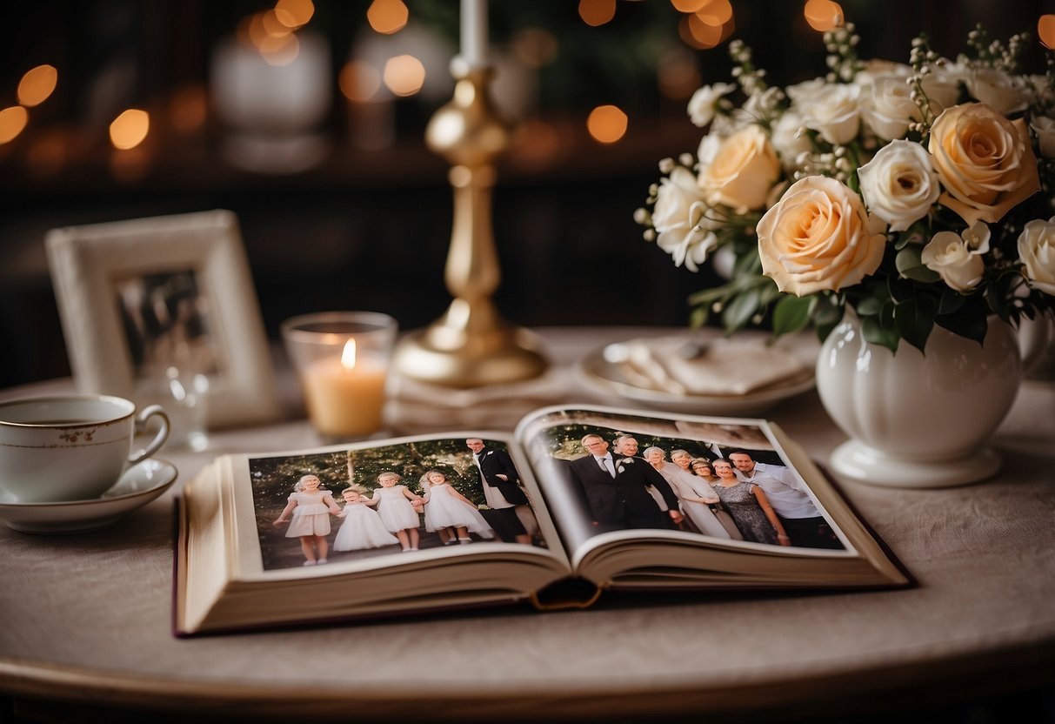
[request] Is the white plate at <701, 405> at less than 700 mm from the camera? True or false?
[reply] false
[request] Is the framed photograph at <164, 311> at less than 1500 mm from the camera? True or false?
[reply] true
[request] Is the brass candlestick at less than 800 mm from the camera? True or false?
[reply] false
[request] Is the white ceramic vase at less than 690 mm from the camera? True or false?
[reply] false
[request] Is the photograph of flower girl at <388, 501> at less than 400 mm from the camera? True or false?
[reply] false
[request] Is the group photo of family at <684, 481> at less than 2000 mm from the camera? True or false?
[reply] true
[request] Depth ordering question: the surface at <1052, 521> in front of the surface at <165, 234> relative to the camera? True or false?
[reply] true
[request] How far off is the surface at <934, 90> from whoever took this picture? In mm, please.
[reply] 953 mm or so.
